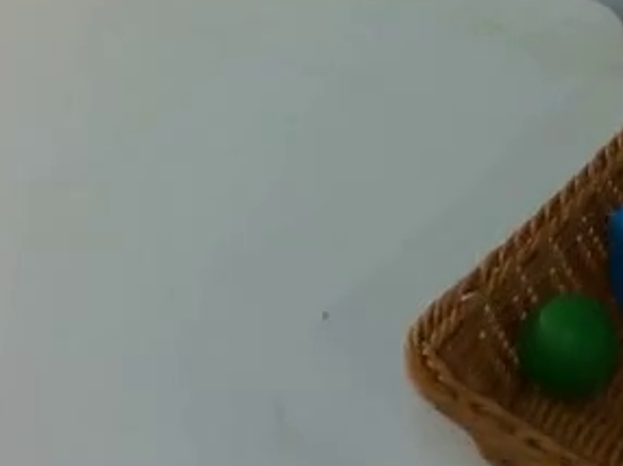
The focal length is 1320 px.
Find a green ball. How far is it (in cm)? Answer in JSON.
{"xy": [567, 345], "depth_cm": 55.7}
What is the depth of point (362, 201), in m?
0.705
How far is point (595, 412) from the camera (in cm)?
57.8
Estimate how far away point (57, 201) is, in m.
0.716
